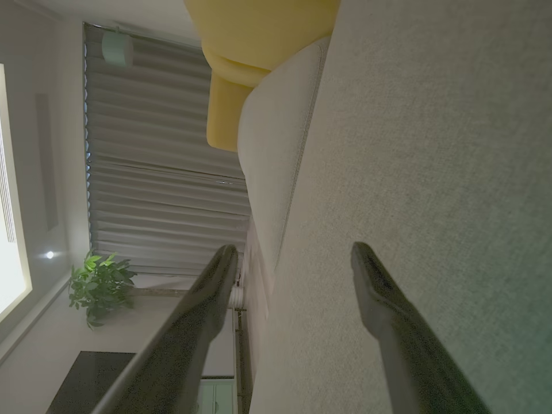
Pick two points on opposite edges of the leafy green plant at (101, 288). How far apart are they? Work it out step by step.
True size ≈ 77.4 cm
Edges: (97, 326), (105, 257)
Size in the image = √((105 - 97)² + (326 - 257)²) = 69 px
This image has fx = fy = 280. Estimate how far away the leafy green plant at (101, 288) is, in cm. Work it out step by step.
Distance = focal length · true size / size in the image = 280 · 77.4 / 69 = 314.1 cm
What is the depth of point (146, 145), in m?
3.45
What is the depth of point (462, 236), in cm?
12.7
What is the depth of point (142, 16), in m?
2.21
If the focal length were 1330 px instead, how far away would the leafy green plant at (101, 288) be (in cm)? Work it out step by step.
Distance = focal length · true size / size in the image = 1330 · 77.4 / 69 = 1491.9 cm
